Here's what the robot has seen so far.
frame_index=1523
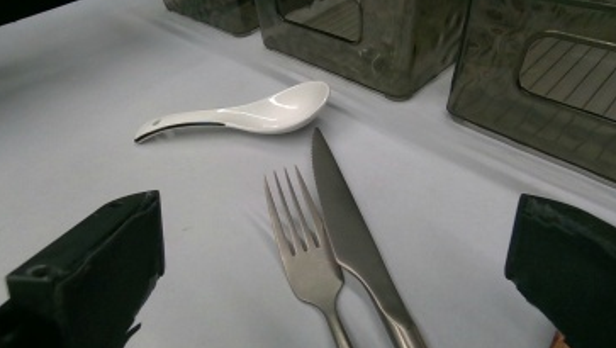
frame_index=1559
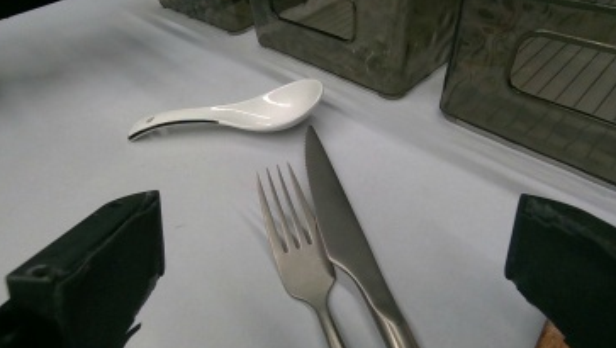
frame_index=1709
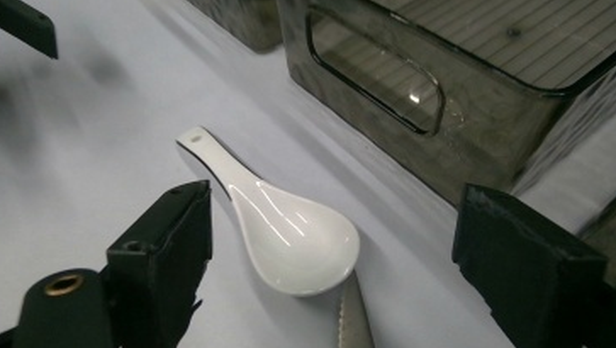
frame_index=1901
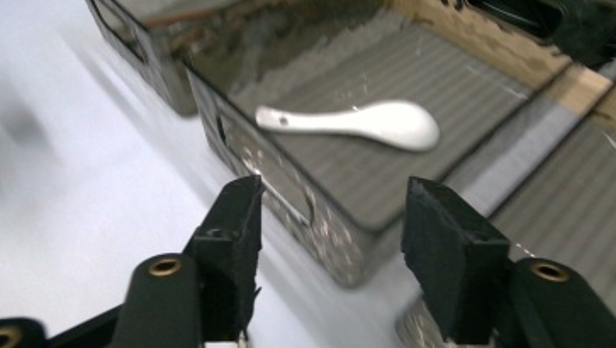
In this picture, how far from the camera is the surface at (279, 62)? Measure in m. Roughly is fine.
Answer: 0.31 m
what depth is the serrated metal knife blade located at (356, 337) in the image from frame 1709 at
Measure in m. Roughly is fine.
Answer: 0.14 m
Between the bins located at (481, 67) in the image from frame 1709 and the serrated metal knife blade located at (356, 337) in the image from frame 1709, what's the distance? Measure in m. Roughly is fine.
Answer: 0.10 m
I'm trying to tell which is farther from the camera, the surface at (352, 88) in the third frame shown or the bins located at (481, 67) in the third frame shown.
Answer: the surface at (352, 88) in the third frame shown
